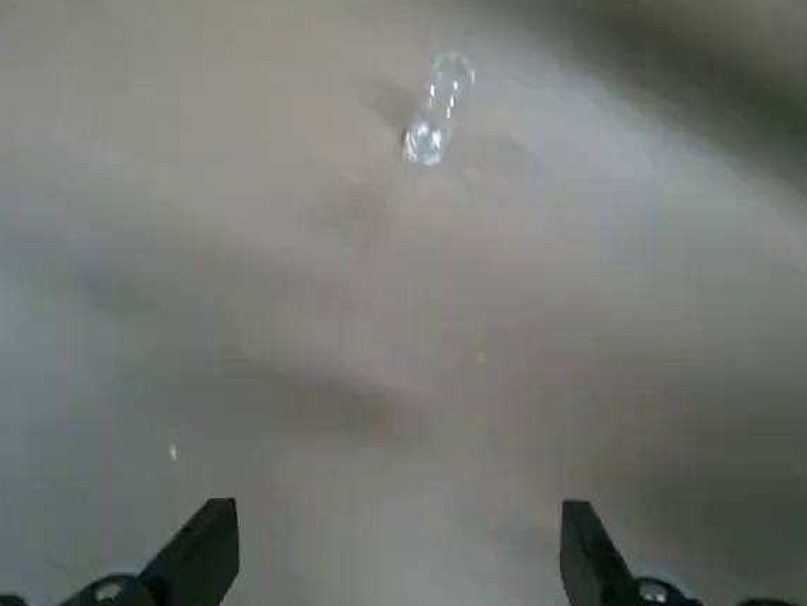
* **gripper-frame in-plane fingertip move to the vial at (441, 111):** right by 11 millimeters, up by 169 millimeters
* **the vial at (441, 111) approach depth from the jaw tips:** 235 millimeters
